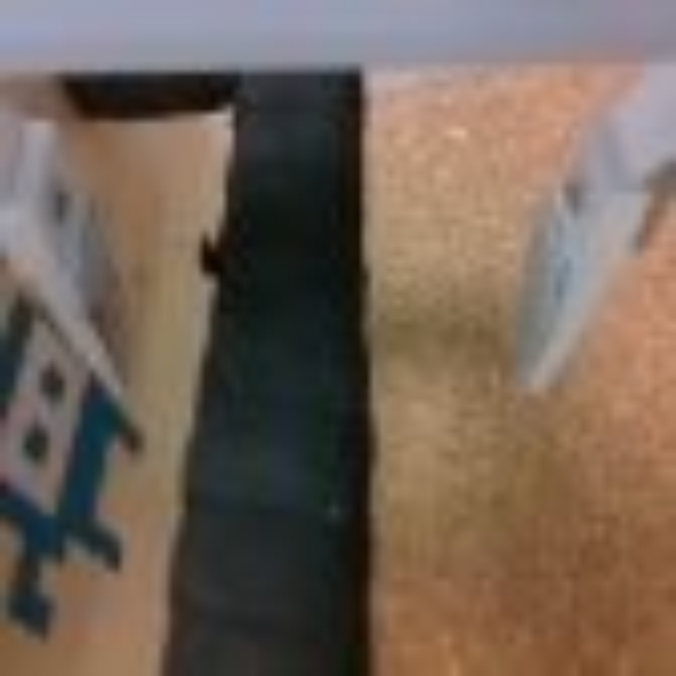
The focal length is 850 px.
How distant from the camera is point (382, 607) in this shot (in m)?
0.269

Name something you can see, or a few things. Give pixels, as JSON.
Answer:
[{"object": "black handle", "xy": [285, 382]}]
